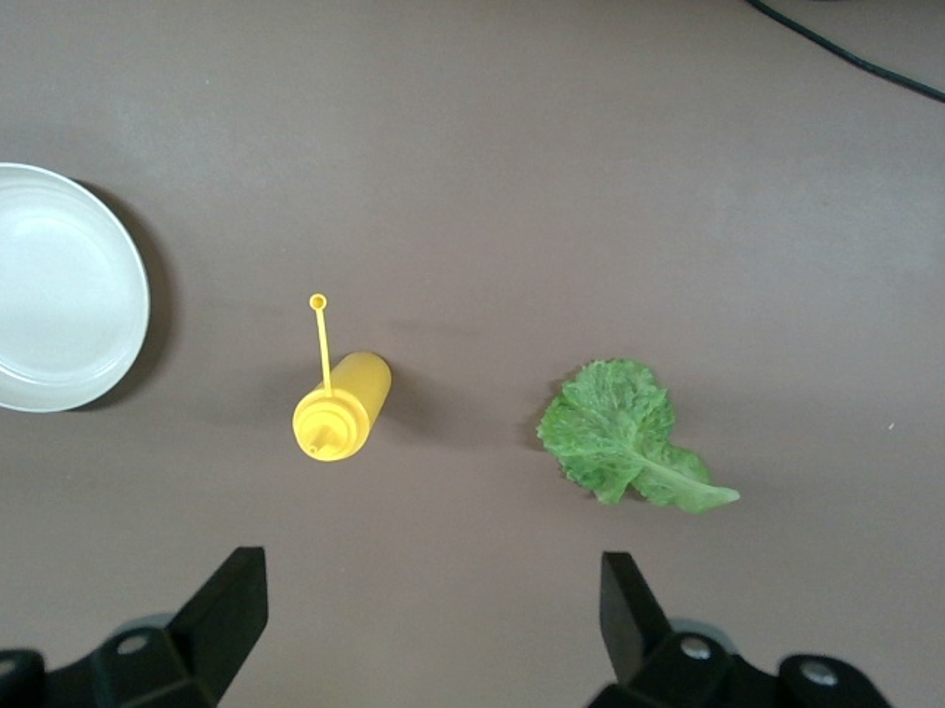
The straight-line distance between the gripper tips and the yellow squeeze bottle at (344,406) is 199 millimetres.
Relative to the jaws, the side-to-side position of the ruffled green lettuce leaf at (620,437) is 135 millimetres right.
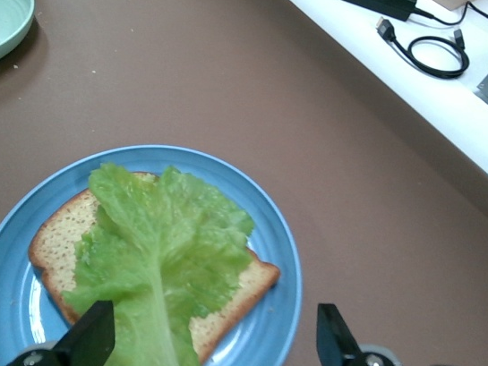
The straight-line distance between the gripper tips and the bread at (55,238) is 126 millimetres.
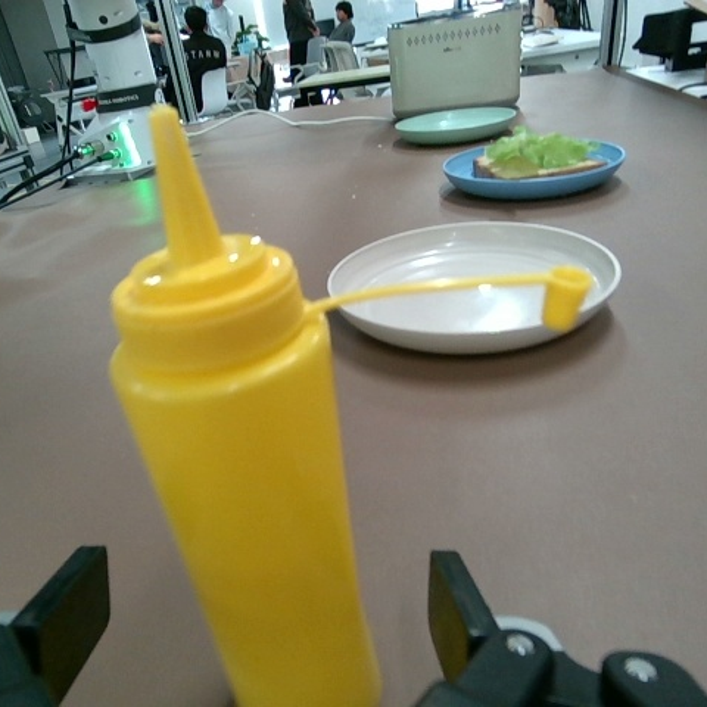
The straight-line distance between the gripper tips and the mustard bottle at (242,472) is 67 millimetres.
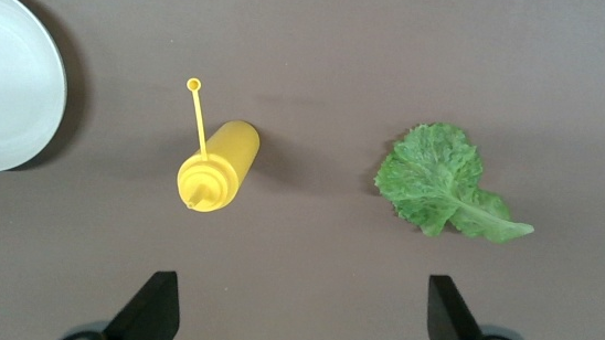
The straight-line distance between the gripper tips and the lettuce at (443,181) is 316 millimetres.
